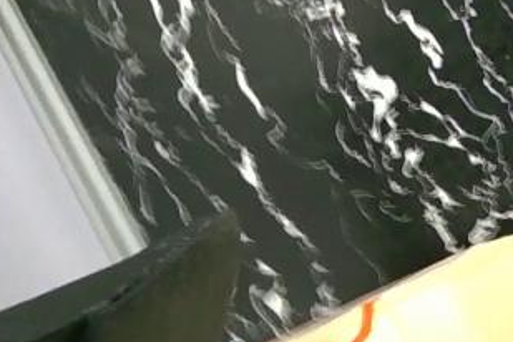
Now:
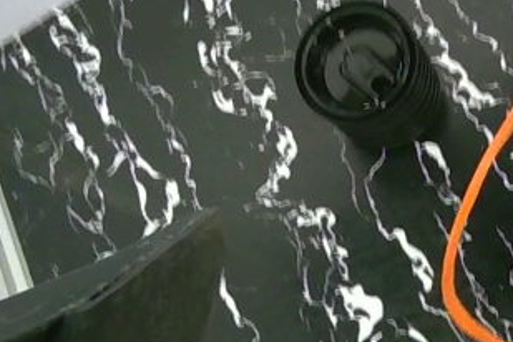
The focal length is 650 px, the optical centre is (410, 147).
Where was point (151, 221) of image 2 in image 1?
[167, 27]
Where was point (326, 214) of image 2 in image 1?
[334, 5]
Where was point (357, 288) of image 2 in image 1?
[370, 70]
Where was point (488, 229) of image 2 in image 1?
[493, 3]
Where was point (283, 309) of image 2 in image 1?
[301, 97]
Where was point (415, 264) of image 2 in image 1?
[424, 43]
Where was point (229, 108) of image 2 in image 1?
out of view
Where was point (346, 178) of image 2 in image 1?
out of view
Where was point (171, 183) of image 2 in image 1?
out of view
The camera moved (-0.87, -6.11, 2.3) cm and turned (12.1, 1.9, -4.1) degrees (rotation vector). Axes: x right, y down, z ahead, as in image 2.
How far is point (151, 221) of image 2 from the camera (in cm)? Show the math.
Same point in image 1: (167, 27)
Lens distortion: small
Without the rotation = (167, 27) rotated by (-12.1, -1.9, 4.1) degrees = (151, 147)
Parallax in y = 147 - 221 = -74 px
Pixels from centre = 147 - 147 = 0 px
Depth = (focal length * move down - pixels from centre * move ahead) / parallax = (650 * (-6.11) - 0 * 2.3) / (-74) = (-3971.5 - 0) / (-74) = -3971.5 / (-74) = 53.7 cm
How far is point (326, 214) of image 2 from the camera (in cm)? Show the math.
Same point in image 1: (334, 5)
Lens distortion: small
Without the rotation = (334, 5) rotated by (-12.1, -1.9, 4.1) degrees = (319, 138)
Parallax in y = 138 - 214 = -76 px
Pixels from centre = 138 - 147 = -9 px
Depth = (focal length * move down - pixels from centre * move ahead) / parallax = (650 * (-6.11) - (-9) * 2.3) / (-76) = (-3971.5 - (-20.7)) / (-76) = -3950.8 / (-76) = 52.0 cm
